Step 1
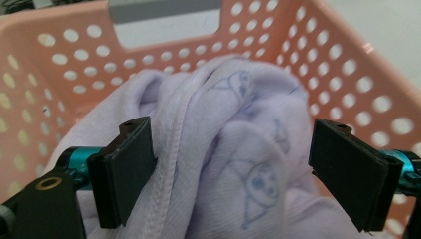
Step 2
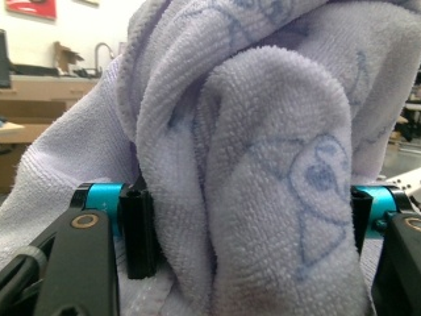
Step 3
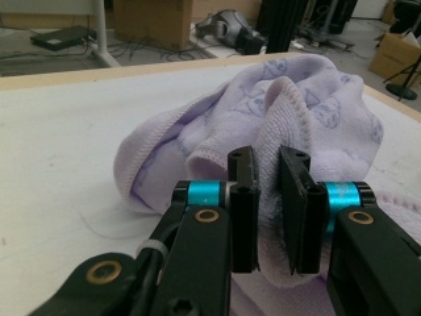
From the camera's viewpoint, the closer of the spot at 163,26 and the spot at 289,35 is the spot at 289,35.
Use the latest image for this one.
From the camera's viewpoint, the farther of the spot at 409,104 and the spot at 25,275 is the spot at 409,104.
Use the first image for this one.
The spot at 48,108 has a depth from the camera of 208 mm.
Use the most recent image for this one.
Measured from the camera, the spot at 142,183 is 190 mm away.
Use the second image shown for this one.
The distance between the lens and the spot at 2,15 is 2762 mm.
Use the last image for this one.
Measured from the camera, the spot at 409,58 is 2320 mm away.
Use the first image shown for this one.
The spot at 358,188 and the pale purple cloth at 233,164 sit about 57 mm from each other.
